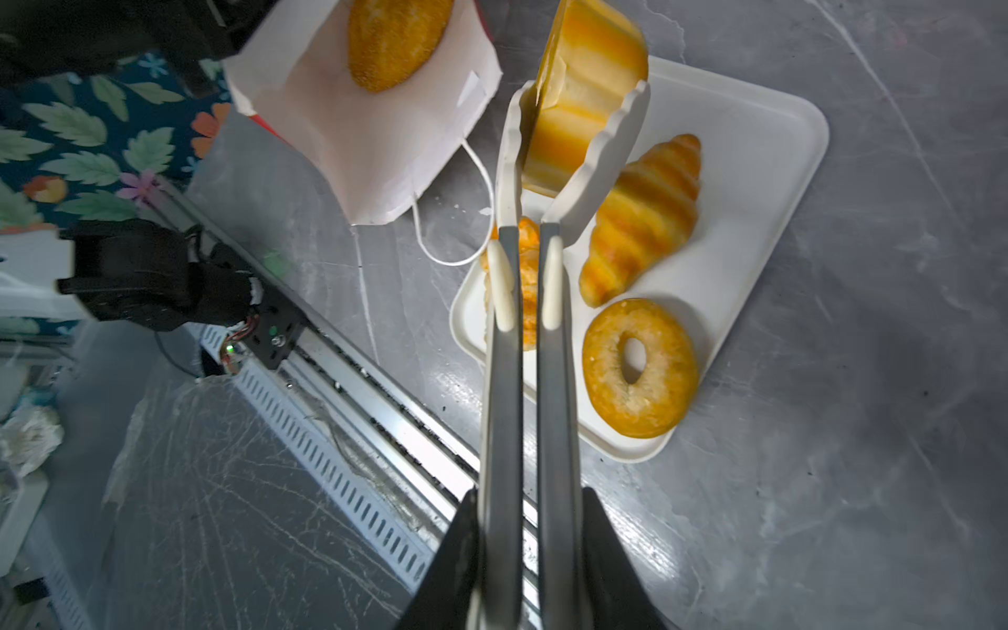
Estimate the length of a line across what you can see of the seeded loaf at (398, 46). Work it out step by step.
Physical size ~ 9.0 cm
Edge pixels: (348, 46), (437, 46)
Apparent size = 437 - 348 = 89 px
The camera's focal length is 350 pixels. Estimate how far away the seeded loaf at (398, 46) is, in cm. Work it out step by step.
Distance = focal length * physical size / apparent size = 350 * 9.0 / 89 = 35.4 cm
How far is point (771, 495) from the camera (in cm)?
25.5
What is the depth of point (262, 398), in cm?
41.7
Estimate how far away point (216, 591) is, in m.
0.389
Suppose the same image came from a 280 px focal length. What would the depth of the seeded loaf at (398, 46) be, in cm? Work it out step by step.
Distance = focal length * physical size / apparent size = 280 * 9.0 / 89 = 28.3 cm
